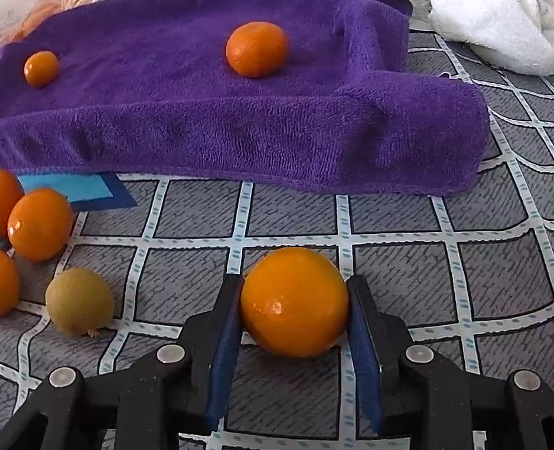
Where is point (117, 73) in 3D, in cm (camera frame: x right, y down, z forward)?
(-12.5, -11.4, 24.5)

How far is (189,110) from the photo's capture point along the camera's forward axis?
0.493ft

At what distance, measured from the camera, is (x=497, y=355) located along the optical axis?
105 millimetres

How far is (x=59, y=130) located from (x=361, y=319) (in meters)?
0.173

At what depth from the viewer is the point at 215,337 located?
0.283 feet

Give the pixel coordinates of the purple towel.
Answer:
[182,98]

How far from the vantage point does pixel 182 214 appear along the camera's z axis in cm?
16.1

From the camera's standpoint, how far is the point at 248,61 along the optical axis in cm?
20.3

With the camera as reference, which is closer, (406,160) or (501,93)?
(406,160)

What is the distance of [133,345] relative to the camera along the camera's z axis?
125mm

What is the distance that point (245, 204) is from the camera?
0.160 meters

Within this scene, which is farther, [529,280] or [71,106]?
[71,106]

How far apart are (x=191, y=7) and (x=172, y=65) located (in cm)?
9.5

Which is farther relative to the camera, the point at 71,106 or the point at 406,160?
the point at 71,106

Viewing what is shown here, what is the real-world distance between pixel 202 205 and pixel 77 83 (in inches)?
7.19

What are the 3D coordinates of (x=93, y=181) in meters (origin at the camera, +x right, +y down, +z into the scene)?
(-0.100, -0.022, 0.180)

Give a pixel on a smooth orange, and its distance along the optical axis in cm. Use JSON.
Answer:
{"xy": [295, 305], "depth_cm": 10.0}

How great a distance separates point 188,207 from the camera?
0.163 metres

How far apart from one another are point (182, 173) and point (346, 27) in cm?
14.1
